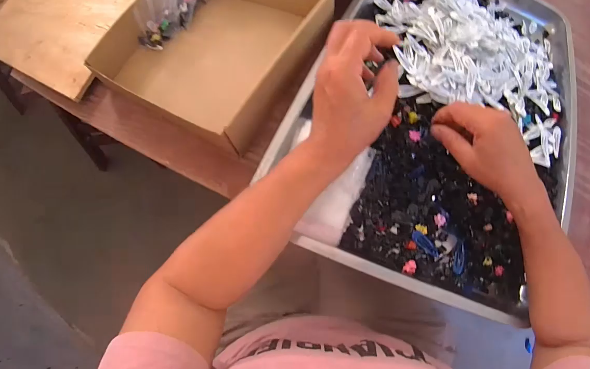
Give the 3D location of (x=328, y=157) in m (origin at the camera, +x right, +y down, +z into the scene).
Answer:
(0.030, -0.024, 0.284)

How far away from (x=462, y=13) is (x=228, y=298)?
0.491 meters

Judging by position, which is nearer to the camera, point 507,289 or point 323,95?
point 323,95

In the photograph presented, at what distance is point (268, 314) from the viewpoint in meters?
0.502

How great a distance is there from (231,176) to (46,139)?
5.639ft

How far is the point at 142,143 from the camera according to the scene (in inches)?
17.82

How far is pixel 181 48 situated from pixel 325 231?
1.311 ft

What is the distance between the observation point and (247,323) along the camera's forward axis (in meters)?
0.487

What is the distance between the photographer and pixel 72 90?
0.455 meters

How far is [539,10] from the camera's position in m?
0.457

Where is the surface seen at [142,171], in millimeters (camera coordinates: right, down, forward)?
(-972, -82, 1870)

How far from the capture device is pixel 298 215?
300 millimetres

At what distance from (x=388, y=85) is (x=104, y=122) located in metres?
0.454

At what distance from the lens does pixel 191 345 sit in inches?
9.95

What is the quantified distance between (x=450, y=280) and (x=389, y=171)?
0.156 m

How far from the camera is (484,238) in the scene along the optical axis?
0.339m

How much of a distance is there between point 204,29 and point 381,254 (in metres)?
0.467

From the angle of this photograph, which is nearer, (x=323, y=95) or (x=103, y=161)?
(x=323, y=95)

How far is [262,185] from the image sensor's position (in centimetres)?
29.5

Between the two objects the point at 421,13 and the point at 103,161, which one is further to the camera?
the point at 103,161

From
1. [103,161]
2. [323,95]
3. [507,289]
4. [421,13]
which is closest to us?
[323,95]

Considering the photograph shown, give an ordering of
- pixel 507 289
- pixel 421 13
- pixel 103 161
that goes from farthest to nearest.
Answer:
pixel 103 161 > pixel 421 13 > pixel 507 289

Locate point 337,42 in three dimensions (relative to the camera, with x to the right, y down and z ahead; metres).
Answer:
(0.036, -0.125, 0.261)
